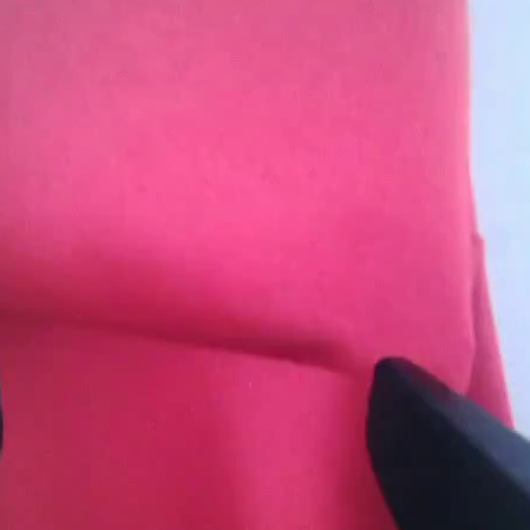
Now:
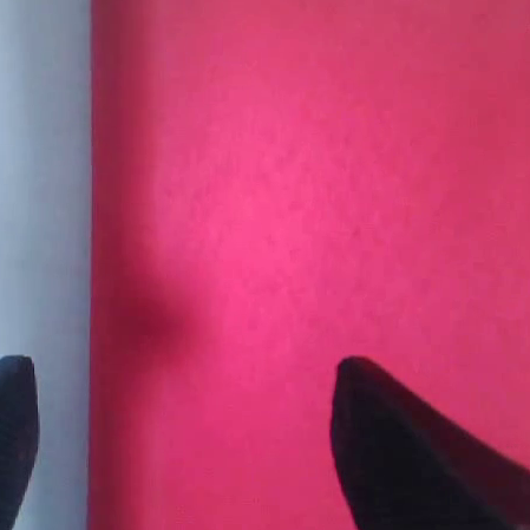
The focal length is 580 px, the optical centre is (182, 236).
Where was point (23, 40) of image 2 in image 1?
out of view
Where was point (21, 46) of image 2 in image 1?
out of view
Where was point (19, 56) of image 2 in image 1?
out of view
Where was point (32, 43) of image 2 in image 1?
out of view
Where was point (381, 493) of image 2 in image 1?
on the gripper
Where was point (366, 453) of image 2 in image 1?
on the gripper
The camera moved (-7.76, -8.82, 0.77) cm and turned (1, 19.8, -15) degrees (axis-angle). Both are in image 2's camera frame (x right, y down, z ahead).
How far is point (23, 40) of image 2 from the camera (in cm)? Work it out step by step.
Match in image 1: out of view, so can't triangulate
Estimated depth ~ 14.8 cm
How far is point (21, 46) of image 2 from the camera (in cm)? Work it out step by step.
Match in image 1: out of view, so can't triangulate
Estimated depth ~ 14.8 cm
